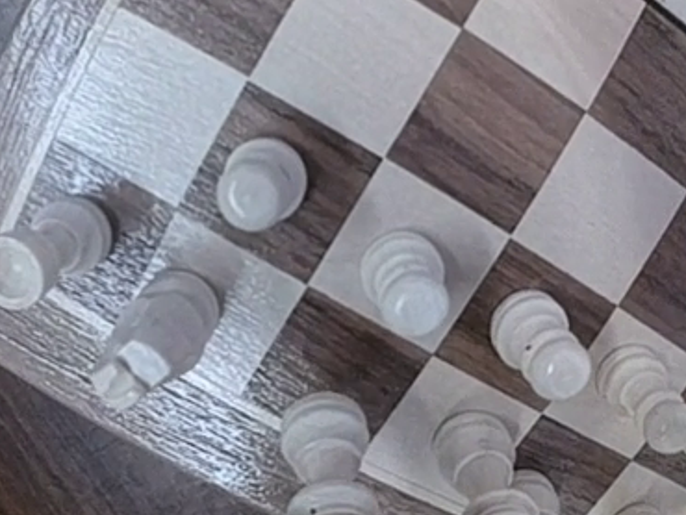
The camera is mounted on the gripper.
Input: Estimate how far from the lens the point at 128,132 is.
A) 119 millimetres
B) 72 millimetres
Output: A
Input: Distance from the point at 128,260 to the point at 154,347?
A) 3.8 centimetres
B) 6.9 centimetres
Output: A
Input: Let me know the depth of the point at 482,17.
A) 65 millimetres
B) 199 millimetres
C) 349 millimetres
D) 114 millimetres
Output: D
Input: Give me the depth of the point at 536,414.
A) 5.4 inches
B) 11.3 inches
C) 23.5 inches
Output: A
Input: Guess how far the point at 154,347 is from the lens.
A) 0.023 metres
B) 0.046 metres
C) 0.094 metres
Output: C
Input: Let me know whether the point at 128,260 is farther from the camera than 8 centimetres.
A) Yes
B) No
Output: A
